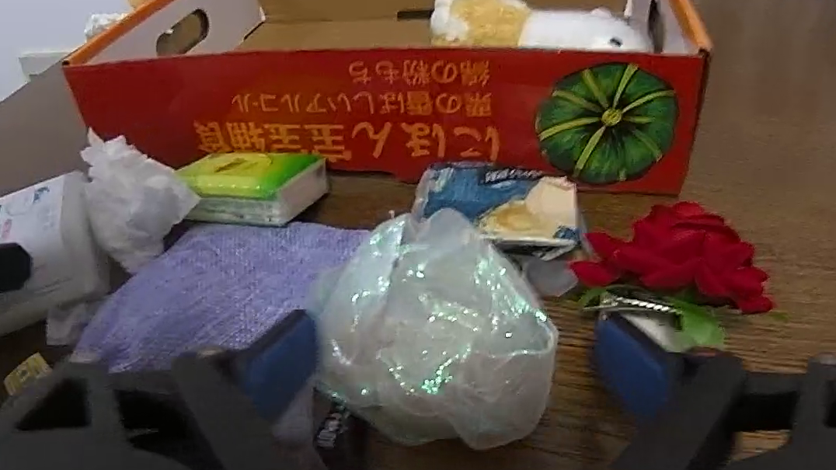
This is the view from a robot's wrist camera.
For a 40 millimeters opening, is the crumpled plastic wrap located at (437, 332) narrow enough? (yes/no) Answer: no
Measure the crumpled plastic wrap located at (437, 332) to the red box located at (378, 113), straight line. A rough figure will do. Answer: 142 millimeters
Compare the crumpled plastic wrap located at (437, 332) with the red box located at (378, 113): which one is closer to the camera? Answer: the crumpled plastic wrap
